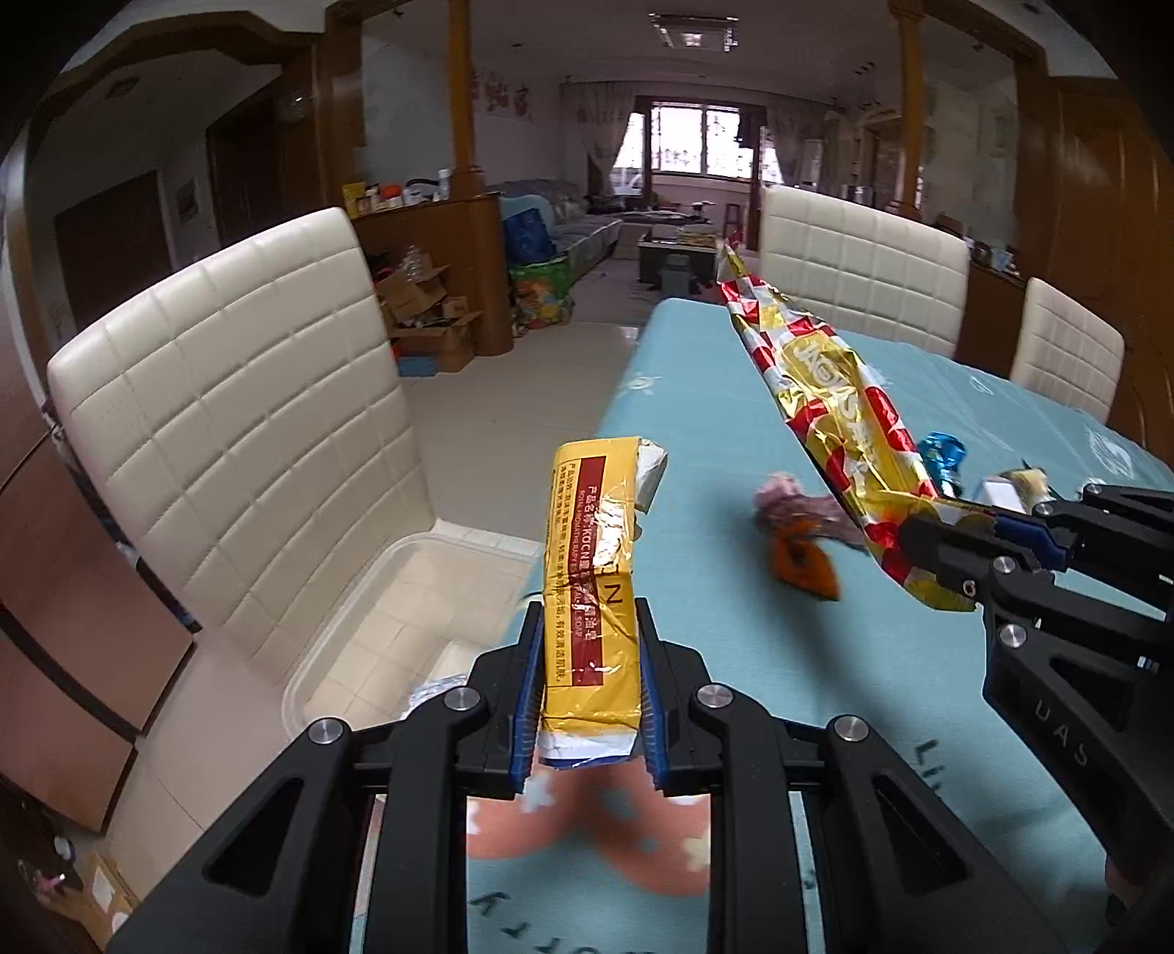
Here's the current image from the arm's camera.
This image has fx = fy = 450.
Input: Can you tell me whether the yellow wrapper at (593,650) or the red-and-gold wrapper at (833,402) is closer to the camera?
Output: the yellow wrapper
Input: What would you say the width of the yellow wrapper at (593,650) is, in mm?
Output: about 20 mm
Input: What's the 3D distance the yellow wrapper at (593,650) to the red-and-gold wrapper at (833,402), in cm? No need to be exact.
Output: about 14 cm
